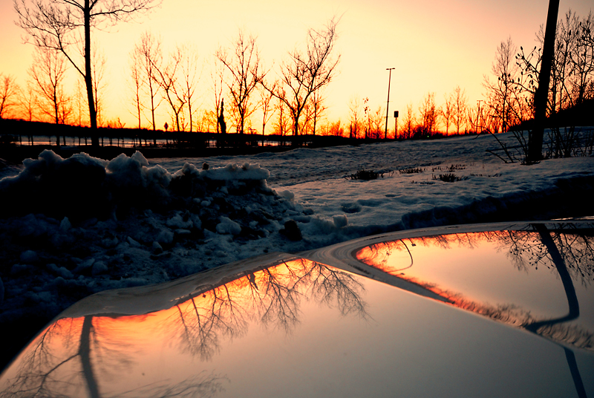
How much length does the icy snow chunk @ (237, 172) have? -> ~0.55 m
